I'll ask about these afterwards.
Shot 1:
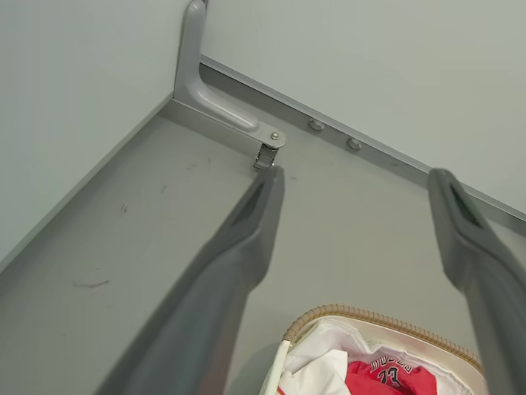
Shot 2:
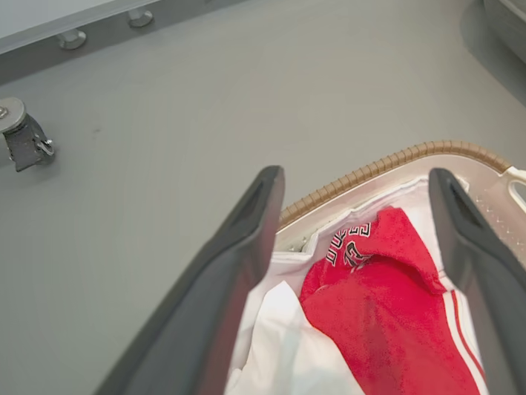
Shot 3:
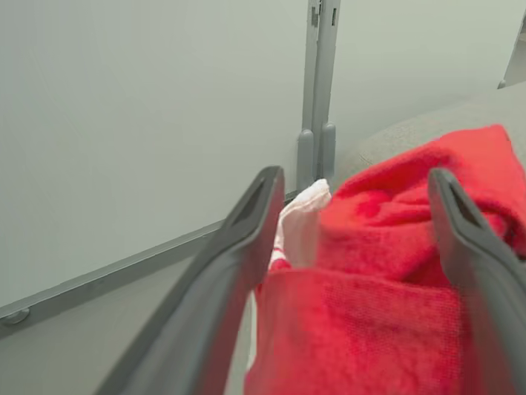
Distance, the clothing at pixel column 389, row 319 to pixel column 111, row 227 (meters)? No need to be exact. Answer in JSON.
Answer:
{"value_m": 0.65}
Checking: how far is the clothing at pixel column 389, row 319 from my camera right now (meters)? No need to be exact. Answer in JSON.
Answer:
{"value_m": 0.09}
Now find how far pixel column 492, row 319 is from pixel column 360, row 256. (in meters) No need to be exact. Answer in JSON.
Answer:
{"value_m": 0.04}
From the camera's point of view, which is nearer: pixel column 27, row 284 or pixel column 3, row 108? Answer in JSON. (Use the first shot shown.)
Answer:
{"value": "pixel column 3, row 108"}
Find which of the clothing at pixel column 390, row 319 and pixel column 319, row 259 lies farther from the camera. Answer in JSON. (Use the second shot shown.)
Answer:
{"value": "pixel column 319, row 259"}
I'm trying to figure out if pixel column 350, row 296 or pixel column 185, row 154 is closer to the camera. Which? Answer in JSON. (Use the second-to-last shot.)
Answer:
{"value": "pixel column 350, row 296"}
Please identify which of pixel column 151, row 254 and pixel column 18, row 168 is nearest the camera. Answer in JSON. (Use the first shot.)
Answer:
{"value": "pixel column 18, row 168"}
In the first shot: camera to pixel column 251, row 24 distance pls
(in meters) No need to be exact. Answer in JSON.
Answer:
{"value_m": 0.64}
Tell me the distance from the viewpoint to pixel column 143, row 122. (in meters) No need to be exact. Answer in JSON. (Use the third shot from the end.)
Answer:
{"value_m": 0.59}
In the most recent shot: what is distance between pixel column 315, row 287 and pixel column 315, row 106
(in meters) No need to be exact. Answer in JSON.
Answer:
{"value_m": 0.74}
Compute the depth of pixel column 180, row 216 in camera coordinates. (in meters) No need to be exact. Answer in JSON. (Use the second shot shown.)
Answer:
{"value_m": 0.45}
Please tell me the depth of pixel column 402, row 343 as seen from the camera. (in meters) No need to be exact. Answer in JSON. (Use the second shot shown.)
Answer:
{"value_m": 0.23}
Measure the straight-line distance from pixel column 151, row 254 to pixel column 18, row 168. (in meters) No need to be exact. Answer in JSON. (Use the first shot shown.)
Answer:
{"value_m": 0.23}
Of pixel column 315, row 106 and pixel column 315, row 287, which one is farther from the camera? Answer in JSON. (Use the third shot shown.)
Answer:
{"value": "pixel column 315, row 106"}
